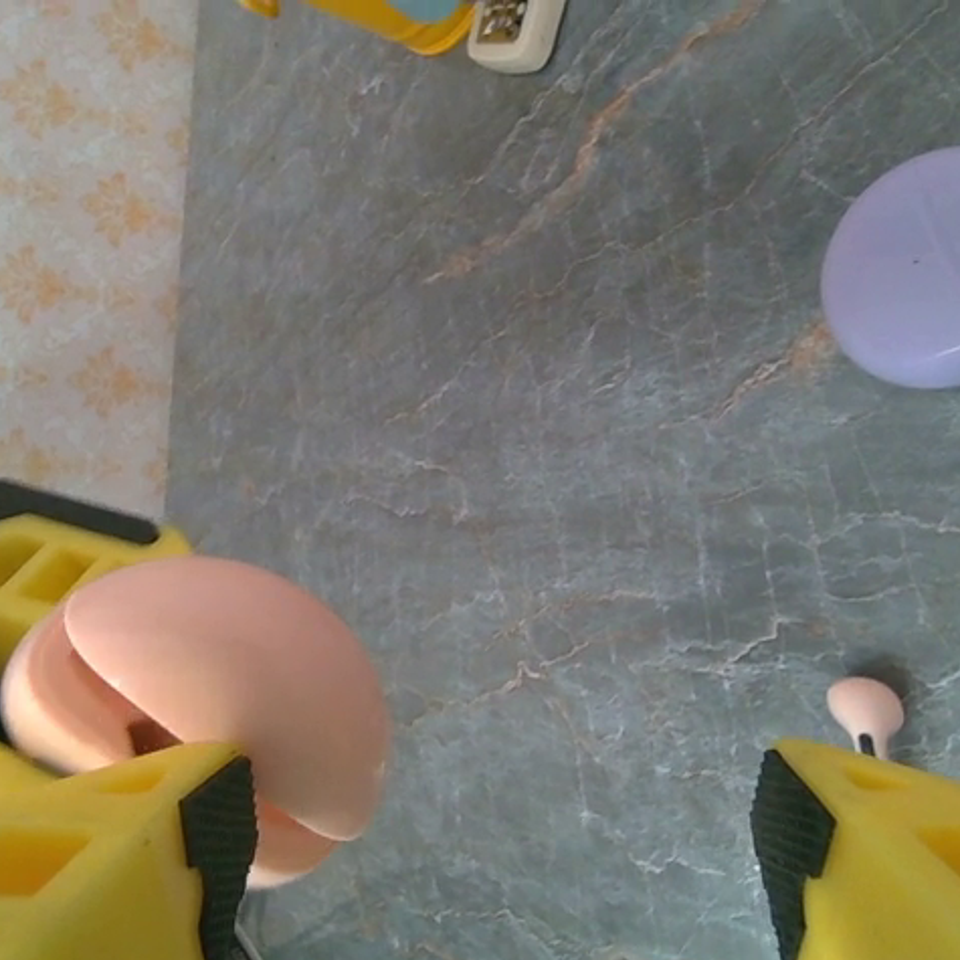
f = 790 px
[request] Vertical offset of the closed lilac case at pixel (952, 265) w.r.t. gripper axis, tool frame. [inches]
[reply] Move 1.7 inches up.
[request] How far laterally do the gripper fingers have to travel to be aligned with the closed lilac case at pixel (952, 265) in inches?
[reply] Roughly 3.5 inches to the right for the closed lilac case at pixel (952, 265).
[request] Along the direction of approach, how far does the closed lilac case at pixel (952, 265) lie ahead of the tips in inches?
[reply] I'd say 3.5 inches.
